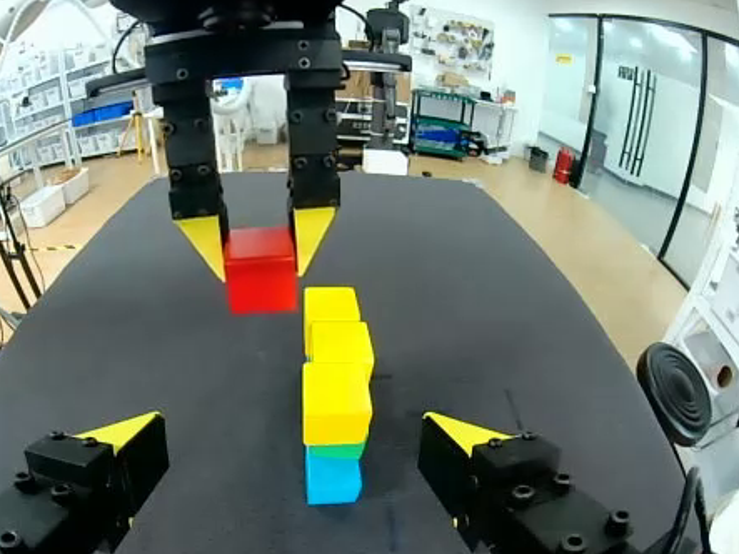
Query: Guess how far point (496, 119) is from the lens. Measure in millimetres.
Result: ~4136 millimetres
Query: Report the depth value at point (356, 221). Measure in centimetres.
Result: ~50.1 centimetres
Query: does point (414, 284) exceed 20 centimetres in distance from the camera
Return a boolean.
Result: True
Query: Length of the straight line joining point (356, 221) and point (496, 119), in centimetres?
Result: ~449.9 centimetres
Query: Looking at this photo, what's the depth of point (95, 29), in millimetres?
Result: ~2502 millimetres
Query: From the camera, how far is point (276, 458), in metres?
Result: ~0.202 metres
